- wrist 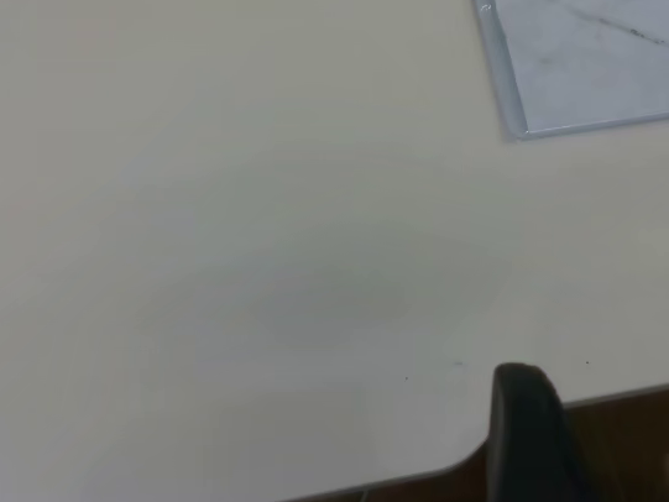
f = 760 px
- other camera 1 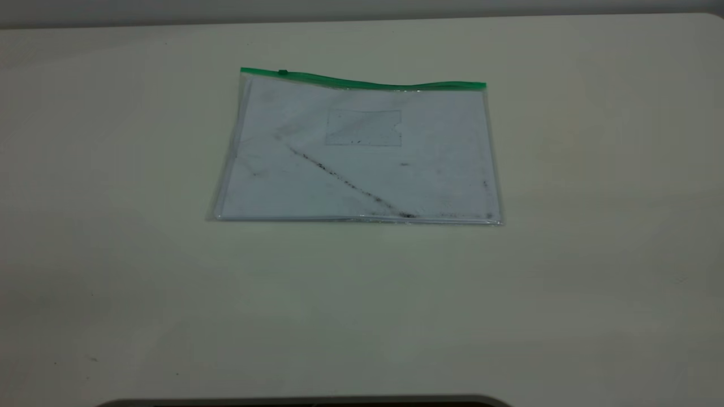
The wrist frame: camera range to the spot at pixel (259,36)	589 mm
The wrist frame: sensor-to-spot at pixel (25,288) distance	512 mm
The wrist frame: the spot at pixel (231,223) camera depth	526 mm
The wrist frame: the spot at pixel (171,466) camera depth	462 mm
